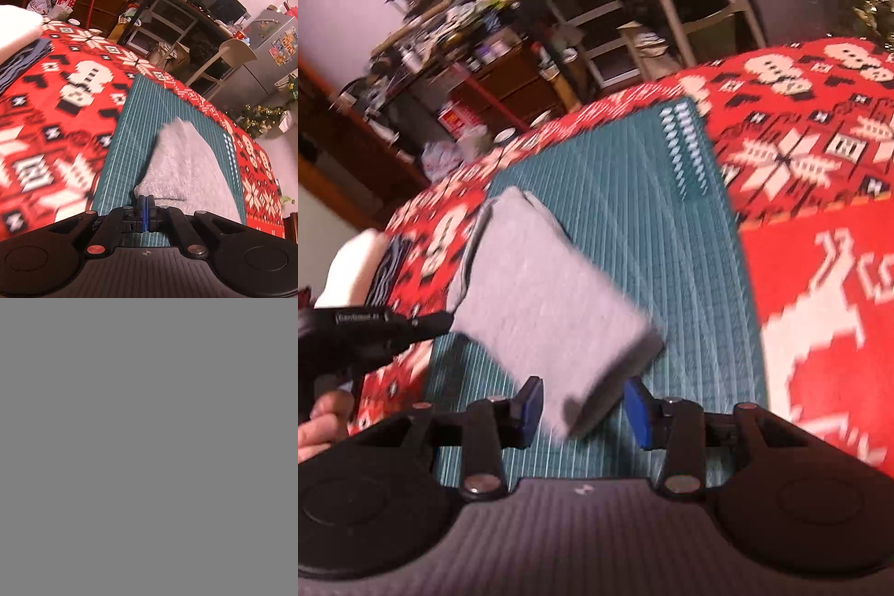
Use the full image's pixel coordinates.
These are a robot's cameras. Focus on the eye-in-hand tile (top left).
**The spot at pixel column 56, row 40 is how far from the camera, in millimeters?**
258 mm

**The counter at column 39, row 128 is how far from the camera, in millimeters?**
165 mm

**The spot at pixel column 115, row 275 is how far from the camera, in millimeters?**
45 mm

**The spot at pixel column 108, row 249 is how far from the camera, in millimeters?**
58 mm

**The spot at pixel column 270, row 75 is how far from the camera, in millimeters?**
1220 mm

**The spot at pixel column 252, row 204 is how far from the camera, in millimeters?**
338 mm

